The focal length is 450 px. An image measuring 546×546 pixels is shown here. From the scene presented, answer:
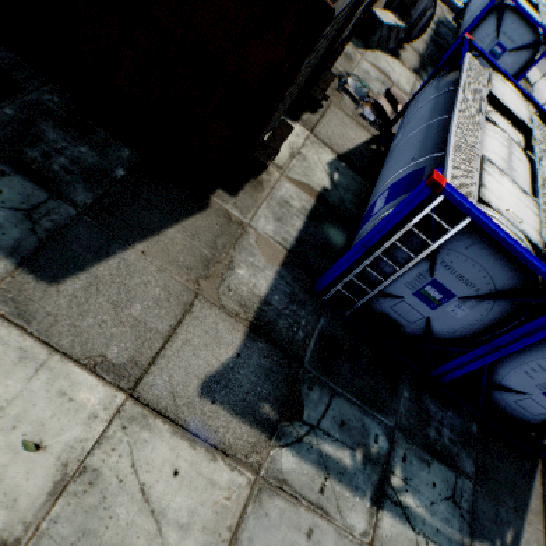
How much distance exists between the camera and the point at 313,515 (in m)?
5.79

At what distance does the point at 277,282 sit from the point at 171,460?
141 inches

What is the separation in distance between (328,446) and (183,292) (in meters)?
3.20

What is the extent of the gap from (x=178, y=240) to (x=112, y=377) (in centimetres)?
257

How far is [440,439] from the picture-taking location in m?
7.76

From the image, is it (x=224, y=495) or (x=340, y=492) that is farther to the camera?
(x=340, y=492)

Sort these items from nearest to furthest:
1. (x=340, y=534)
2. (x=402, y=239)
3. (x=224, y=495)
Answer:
(x=224, y=495), (x=340, y=534), (x=402, y=239)

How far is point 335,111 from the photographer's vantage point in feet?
40.7

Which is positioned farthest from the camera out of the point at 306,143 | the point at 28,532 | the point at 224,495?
the point at 306,143

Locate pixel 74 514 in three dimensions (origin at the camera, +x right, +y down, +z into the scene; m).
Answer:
(-2.11, 2.58, 4.51)

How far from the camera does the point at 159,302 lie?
648cm

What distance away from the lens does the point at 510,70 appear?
1859cm

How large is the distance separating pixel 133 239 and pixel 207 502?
3902mm

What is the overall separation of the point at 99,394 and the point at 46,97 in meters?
5.06

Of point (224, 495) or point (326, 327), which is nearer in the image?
point (224, 495)

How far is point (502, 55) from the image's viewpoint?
18.3 meters

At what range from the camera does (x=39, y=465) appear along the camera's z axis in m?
4.62

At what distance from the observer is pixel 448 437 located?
25.9 ft

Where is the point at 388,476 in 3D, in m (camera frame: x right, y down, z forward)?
(1.83, 3.25, 6.75)

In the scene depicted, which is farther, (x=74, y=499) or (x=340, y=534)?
(x=340, y=534)

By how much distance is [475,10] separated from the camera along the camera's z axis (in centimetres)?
1944

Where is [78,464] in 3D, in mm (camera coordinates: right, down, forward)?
(-2168, 2150, 4799)

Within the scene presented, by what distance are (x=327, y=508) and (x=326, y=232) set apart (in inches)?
210
